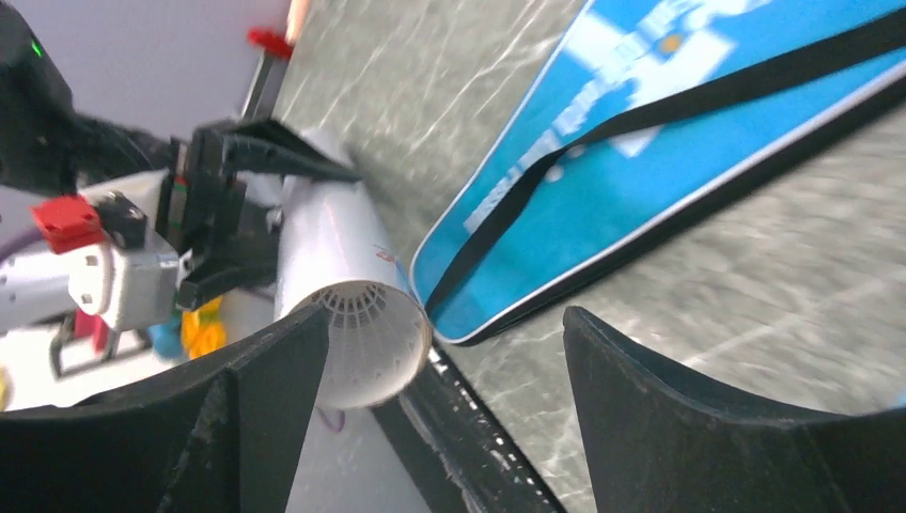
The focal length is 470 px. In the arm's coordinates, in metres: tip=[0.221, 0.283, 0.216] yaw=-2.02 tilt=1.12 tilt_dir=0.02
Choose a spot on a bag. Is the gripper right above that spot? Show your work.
Bag: pixel (558, 211)
Going straight down, the gripper lands at: (669, 298)
Gap right in the picture ≈ -0.071 m
Gap up in the picture ≈ 0.062 m
Picture right, in the arm's axes = (cos(yaw), sin(yaw)) = (cos(-2.02), sin(-2.02)) = (-0.434, -0.901)
Picture up, in the arm's axes = (-sin(yaw), cos(yaw)) = (0.901, -0.434)
Move = gap right × picture right + gap up × picture up = -0.071 × (-0.434, -0.901) + 0.062 × (0.901, -0.434) = (0.087, 0.037) m
Target = tip + move = (0.221, 0.283) + (0.087, 0.037) = (0.308, 0.320) m
Distance to move = √(0.087² + 0.037²) = 0.095 m
Lined up (within 0.02 m)? 0.095 ≥ 0.02, so no
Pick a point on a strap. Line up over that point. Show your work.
Strap: pixel (876, 37)
Going straight down, the gripper lands at: (669, 298)
Gap right in the picture ≈ 0.107 m
Gap up in the picture ≈ 0.129 m
Picture right, in the arm's axes = (cos(yaw), sin(yaw)) = (cos(-2.02), sin(-2.02)) = (-0.434, -0.901)
Picture up, in the arm's axes = (-sin(yaw), cos(yaw)) = (0.901, -0.434)
Move = gap right × picture right + gap up × picture up = 0.107 × (-0.434, -0.901) + 0.129 × (0.901, -0.434) = (0.070, -0.152) m
Target = tip + move = (0.221, 0.283) + (0.070, -0.152) = (0.291, 0.131) m
Distance to move = √(0.070² + (-0.152)²) = 0.167 m
Lined up before the move (within 0.02 m)? 0.167 ≥ 0.02, so no
